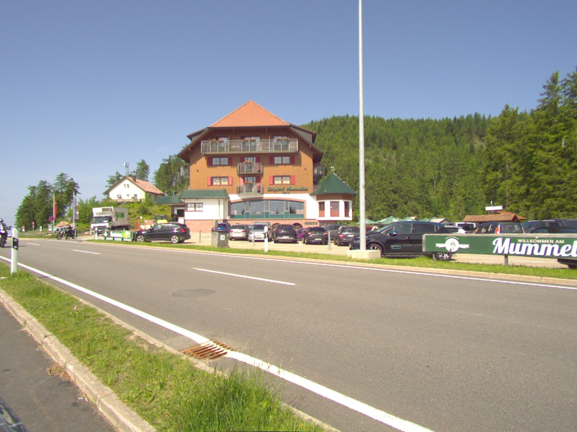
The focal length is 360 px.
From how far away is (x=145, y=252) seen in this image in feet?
61.3

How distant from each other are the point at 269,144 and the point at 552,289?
47.7m

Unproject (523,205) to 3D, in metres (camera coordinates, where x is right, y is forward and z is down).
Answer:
(32.40, 51.41, -1.50)

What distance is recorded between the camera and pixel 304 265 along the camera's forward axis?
11.9 meters

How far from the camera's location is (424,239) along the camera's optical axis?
35.1 ft

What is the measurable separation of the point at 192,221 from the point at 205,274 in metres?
43.0

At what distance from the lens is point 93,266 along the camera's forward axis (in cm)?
1208

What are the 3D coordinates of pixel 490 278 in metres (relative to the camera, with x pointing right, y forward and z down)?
(4.71, 8.64, 1.43)

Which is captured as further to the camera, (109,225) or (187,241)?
(109,225)

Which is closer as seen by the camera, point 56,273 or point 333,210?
point 56,273

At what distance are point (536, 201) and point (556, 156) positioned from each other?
5.61m

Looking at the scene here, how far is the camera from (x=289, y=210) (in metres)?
52.7

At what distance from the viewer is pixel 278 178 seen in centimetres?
5273

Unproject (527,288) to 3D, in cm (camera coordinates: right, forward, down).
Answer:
(484, 757, 143)

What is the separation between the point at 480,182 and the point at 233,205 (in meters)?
39.1

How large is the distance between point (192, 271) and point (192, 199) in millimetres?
41610

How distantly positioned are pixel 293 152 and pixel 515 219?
2941 cm

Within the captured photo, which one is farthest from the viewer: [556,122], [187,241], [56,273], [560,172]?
[556,122]

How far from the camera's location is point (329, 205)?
51042mm

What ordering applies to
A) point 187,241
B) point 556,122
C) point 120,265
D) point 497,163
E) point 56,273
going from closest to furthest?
point 56,273
point 120,265
point 187,241
point 556,122
point 497,163

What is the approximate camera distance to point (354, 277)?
9.18 m

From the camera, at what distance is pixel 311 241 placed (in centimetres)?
2716

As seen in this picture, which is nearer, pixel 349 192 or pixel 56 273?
pixel 56 273
